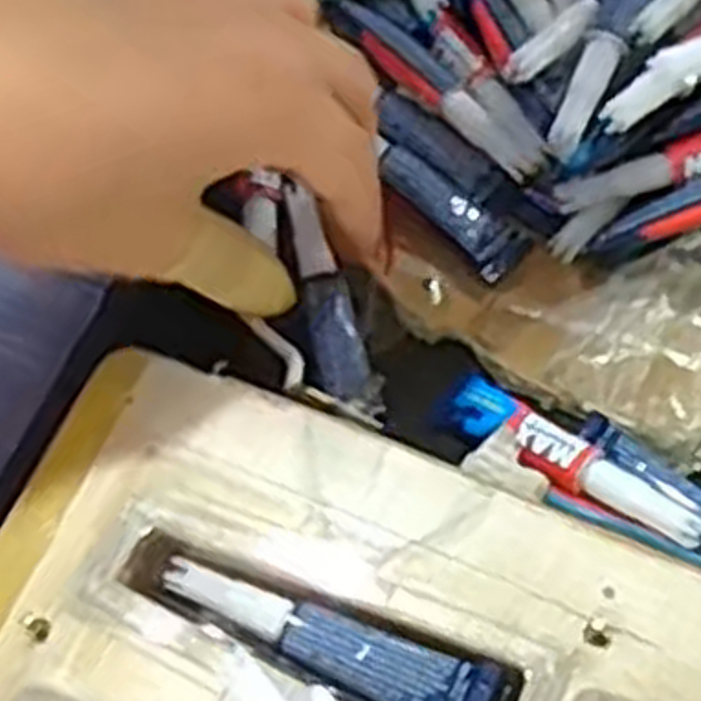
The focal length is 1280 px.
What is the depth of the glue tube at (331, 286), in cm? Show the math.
Edges: (287, 182), (358, 415)
True size ≈ 6.7 cm
Apparent size = √((358 - 287)² + (415 - 182)²) = 244 px
Depth = focal length · true size / apparent size = 1280 · 6.7 / 244 = 35.1 cm
